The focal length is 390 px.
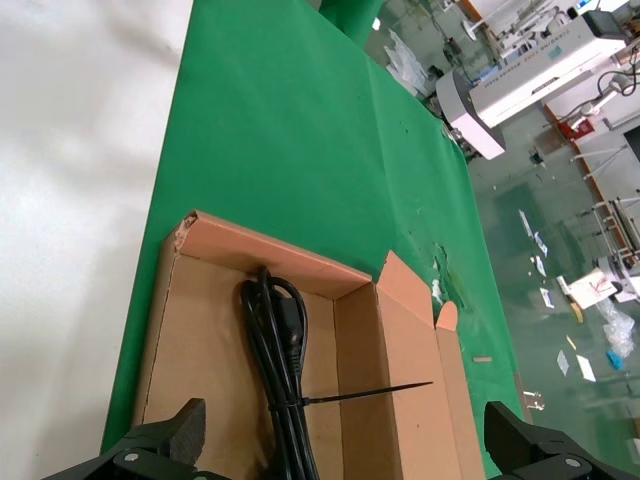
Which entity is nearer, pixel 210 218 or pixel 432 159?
pixel 210 218

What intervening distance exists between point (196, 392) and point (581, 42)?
2.982 metres

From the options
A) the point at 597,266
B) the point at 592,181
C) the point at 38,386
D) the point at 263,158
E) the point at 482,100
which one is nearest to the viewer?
the point at 38,386

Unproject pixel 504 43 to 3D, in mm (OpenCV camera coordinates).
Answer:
(2321, -2537, 4937)

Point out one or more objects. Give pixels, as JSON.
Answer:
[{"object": "cable", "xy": [274, 370]}]

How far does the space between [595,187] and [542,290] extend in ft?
10.492

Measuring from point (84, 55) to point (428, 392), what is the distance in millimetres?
415

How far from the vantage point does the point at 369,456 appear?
0.988 feet

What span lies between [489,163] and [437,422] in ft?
11.540

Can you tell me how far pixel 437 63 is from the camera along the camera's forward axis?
141.52 inches

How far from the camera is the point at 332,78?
55.5cm

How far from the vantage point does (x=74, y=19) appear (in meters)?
0.295

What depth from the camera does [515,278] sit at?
284.6 centimetres

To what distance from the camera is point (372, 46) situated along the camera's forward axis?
8.868 feet

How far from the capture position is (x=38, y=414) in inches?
7.59

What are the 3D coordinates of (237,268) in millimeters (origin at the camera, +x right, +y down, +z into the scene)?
(-68, 21, 314)

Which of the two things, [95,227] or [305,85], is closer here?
[95,227]

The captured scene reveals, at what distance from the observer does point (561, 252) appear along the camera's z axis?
12.405 ft
